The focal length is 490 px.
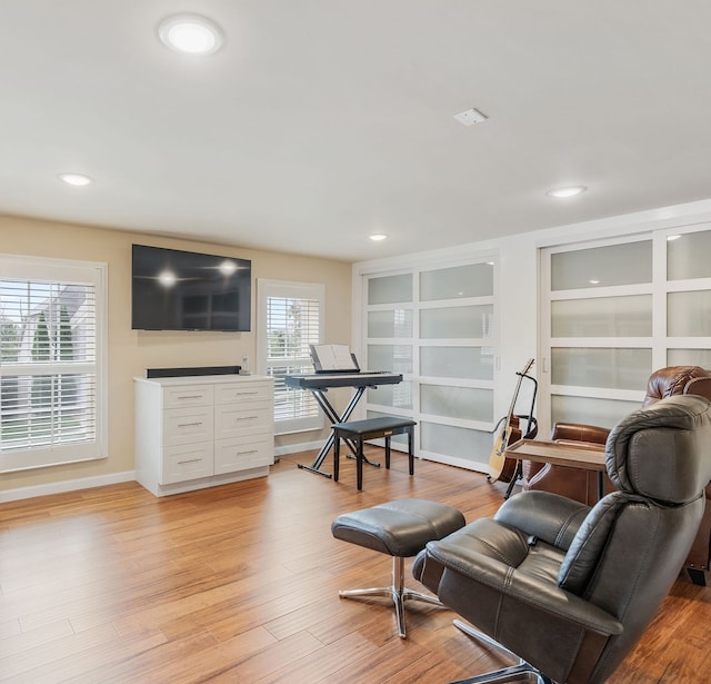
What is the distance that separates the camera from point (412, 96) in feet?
6.36

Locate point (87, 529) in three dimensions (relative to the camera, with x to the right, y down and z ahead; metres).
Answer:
(-1.81, 1.27, 3.28)

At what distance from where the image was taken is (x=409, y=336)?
5.52 m

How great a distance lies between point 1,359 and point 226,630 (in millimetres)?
2945

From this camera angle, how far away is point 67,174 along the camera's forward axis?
2840 mm

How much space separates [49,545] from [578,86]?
147 inches

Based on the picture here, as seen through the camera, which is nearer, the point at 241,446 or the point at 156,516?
the point at 156,516

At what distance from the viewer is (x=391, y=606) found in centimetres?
235

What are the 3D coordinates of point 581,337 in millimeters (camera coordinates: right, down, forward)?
(1910, -38, 4113)

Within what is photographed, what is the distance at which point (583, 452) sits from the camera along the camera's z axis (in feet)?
8.17

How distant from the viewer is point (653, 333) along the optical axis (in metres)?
3.68

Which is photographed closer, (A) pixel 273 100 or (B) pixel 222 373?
(A) pixel 273 100

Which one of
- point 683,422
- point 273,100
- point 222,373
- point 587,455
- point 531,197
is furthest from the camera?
point 222,373

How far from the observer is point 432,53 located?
165 cm

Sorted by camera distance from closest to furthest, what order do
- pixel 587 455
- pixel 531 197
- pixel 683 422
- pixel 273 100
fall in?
pixel 683 422, pixel 273 100, pixel 587 455, pixel 531 197

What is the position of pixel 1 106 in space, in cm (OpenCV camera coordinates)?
(-146, -97, 201)

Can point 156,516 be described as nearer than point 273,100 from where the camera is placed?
No

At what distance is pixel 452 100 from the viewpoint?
1975 mm

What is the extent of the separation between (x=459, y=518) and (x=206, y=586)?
4.47ft

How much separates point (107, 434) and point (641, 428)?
13.8 feet

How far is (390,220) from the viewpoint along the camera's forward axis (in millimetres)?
3949

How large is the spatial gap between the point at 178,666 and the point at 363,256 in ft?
14.3

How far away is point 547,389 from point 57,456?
420 cm
